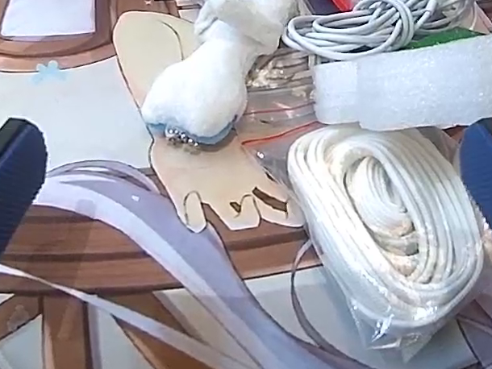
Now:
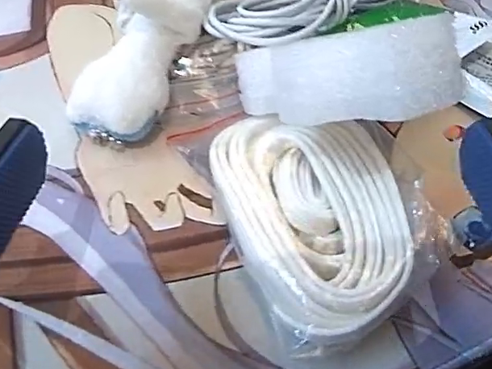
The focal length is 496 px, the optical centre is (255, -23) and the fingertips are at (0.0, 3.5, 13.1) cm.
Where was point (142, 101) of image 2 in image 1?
[223, 106]
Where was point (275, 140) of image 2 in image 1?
[351, 149]
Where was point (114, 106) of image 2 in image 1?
[195, 109]
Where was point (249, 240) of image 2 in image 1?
[329, 239]
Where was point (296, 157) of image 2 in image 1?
[370, 164]
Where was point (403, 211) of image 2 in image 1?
[473, 215]
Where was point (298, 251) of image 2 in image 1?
[376, 250]
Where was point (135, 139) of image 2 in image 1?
[213, 142]
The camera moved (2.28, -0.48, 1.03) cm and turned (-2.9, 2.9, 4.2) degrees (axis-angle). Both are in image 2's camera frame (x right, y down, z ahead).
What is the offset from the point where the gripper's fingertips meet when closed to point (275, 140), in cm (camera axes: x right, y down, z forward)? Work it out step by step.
Same point in image 1: (351, 149)
Lens distortion: too large to triangulate
Estimated depth ≈ 15.7 cm
Right of the camera ≈ 0.7 cm
Down from the camera ≈ 5.4 cm
Offset = (right, down, depth) - fingertips = (0.7, 5.4, 15.7) - (0.0, 3.5, 13.1) = (0.7, 1.9, 2.6) cm
Between the fingers? no
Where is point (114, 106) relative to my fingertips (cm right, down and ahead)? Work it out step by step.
Same point in image 1: (195, 109)
Lens distortion: too large to triangulate
Estimated depth ≈ 16.7 cm
Right of the camera ≈ -5.0 cm
Down from the camera ≈ 4.6 cm
Offset = (right, down, depth) - fingertips = (-5.0, 4.6, 16.7) - (0.0, 3.5, 13.1) = (-5.0, 1.1, 3.6) cm
Between the fingers? no
